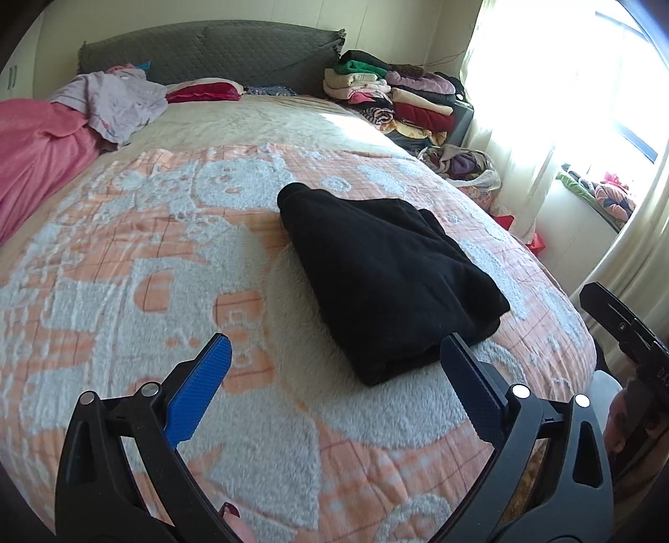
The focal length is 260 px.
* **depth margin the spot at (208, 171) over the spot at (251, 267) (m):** 0.151
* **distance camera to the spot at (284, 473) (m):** 0.132
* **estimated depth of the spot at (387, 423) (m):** 0.175
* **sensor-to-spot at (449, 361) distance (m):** 0.099
